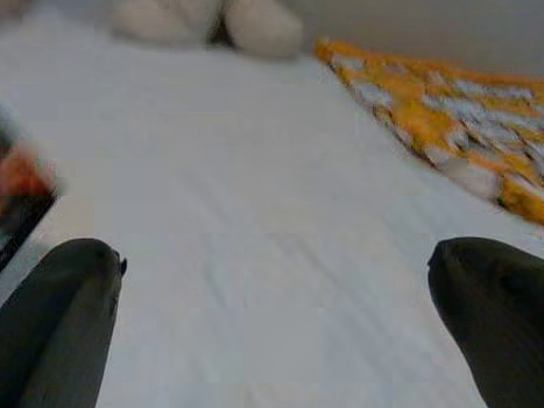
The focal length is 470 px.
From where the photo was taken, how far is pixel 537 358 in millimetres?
72

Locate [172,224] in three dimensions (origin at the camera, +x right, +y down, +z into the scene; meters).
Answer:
(-0.094, 0.020, 0.440)

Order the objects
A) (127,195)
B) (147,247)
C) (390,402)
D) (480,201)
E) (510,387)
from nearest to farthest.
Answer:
(510,387), (390,402), (147,247), (127,195), (480,201)

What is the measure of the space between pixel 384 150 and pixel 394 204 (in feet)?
0.594

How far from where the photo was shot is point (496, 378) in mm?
84

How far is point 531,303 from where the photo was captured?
0.245 ft

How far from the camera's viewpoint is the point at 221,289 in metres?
0.373

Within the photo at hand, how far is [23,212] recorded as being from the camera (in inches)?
11.40

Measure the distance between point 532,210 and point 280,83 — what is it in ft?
1.716

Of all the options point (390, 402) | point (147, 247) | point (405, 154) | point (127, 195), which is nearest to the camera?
point (390, 402)

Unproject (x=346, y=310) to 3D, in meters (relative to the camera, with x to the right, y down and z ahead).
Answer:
(0.058, 0.085, 0.378)

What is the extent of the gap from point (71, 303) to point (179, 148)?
1.748 feet

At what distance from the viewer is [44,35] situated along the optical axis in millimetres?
921

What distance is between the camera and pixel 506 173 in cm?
63.4

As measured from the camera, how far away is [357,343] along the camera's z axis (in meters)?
0.348

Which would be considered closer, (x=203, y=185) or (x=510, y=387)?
(x=510, y=387)

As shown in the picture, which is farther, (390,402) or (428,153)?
(428,153)

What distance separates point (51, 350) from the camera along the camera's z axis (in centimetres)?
6.4

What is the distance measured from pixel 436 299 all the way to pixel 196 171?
1.511ft

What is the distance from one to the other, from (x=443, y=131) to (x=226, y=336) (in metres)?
0.613

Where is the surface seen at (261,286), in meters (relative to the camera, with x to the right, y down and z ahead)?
(-0.009, 0.068, 0.388)

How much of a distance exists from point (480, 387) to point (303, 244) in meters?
0.363

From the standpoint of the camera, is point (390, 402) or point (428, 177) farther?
point (428, 177)
